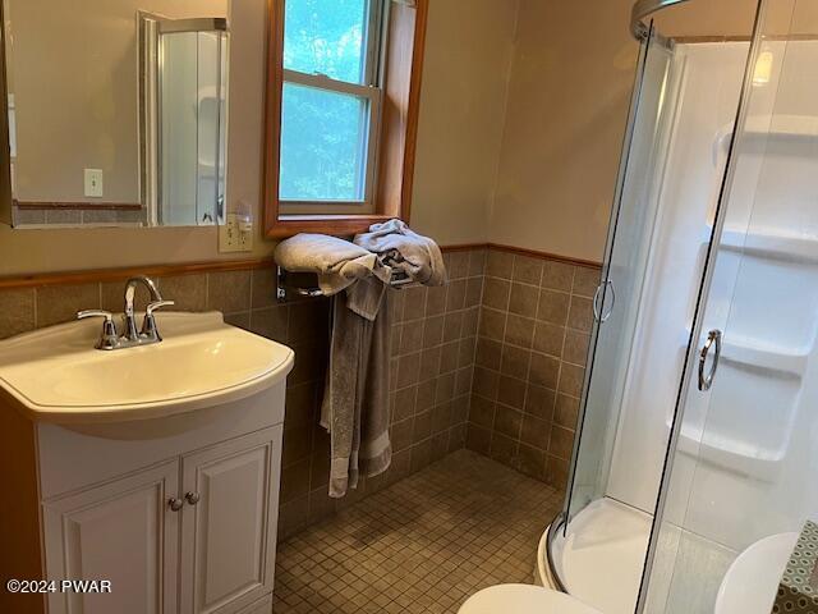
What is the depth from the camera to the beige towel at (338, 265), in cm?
189.9
